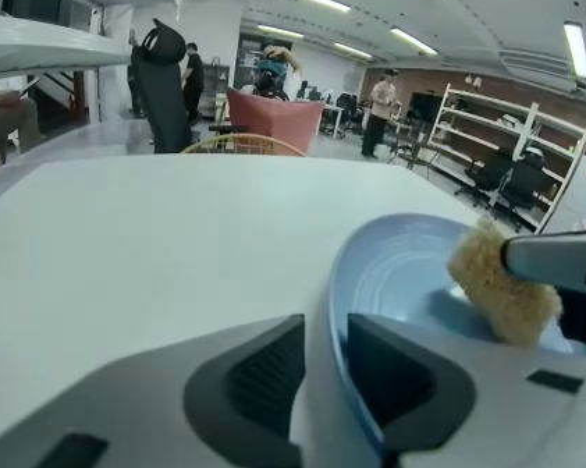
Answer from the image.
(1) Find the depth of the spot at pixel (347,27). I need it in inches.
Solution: Its depth is about 136.5 inches.
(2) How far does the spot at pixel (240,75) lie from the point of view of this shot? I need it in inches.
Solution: 190.8 inches, roughly.
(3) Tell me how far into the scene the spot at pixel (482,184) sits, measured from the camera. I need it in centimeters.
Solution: About 258.6 centimeters.
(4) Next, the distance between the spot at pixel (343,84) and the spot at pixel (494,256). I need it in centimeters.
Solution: 667.5 centimeters or so.
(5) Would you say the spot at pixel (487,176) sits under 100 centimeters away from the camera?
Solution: no
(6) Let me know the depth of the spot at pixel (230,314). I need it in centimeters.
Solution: The camera is 14.0 centimeters from the spot at pixel (230,314).
